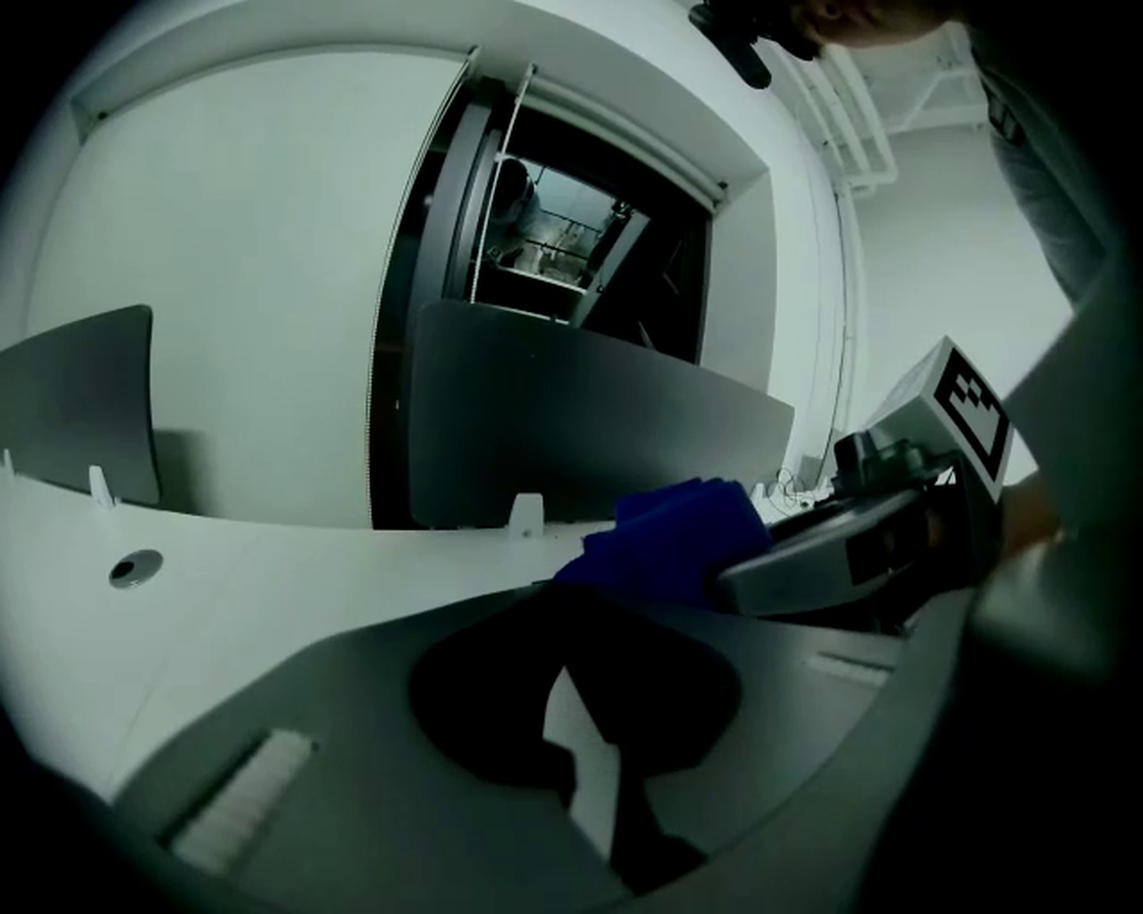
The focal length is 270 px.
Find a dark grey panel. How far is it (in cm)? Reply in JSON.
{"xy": [588, 429], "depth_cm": 32.2}
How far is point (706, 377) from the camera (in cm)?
38.8
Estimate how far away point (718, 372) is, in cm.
73.9
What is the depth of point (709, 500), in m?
0.112
